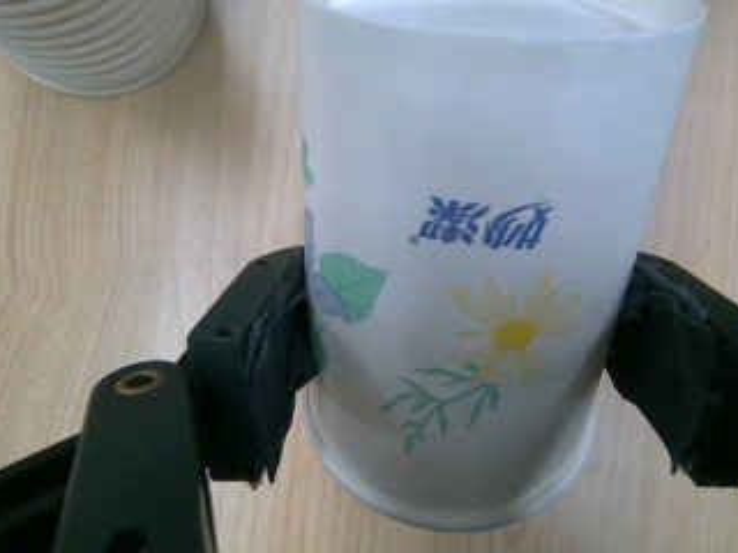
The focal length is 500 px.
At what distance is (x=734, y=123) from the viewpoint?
0.598 ft

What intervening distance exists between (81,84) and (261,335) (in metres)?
0.14

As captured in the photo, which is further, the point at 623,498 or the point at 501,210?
the point at 623,498

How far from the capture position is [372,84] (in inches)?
2.29

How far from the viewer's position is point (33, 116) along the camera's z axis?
175 millimetres

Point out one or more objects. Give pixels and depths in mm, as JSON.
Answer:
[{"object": "cup", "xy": [483, 266], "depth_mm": 63}]

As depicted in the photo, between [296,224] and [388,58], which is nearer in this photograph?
[388,58]

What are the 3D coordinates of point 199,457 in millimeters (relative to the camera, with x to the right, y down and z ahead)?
(-19, 20, 57)

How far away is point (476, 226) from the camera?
61mm

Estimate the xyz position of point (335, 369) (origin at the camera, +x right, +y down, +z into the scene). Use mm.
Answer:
(-6, 16, 86)

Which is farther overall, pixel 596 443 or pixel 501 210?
pixel 596 443

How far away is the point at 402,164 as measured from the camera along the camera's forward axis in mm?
60

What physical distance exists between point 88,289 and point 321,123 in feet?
0.46

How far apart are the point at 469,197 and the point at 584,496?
15.8 cm

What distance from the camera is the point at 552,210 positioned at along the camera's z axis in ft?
0.20

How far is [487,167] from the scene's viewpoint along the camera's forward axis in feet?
0.19

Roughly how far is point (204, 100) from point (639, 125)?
155 millimetres

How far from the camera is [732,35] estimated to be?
0.604ft
